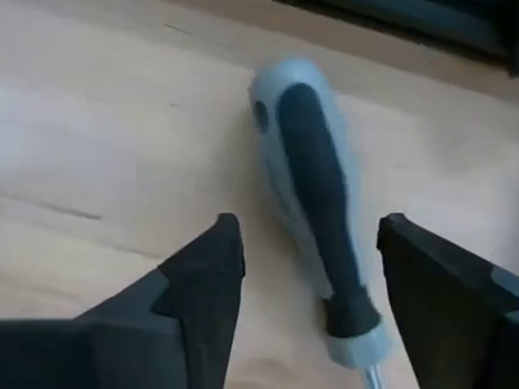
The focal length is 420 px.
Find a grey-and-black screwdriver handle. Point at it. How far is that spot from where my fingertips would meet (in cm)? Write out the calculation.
Where the fingertips would meet: pixel (314, 230), depth ≈ 10.9 cm
Grey-and-black screwdriver handle: pixel (308, 156), depth ≈ 12.5 cm
Ahead = object depth - fingertip depth = 12.5 - 10.9 = 1.6 cm
Right of the fingertips ≈ 0.0 cm
Down from the fingertips ≈ -1.9 cm
Distance = sqrt(ahead^2 + right^2 + down^2) = sqrt(1.6^2 + 0.0^2 + (-1.9)^2) = 2.5 cm
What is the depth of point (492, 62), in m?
0.153
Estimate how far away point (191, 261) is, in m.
0.076
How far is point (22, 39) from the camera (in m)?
0.140
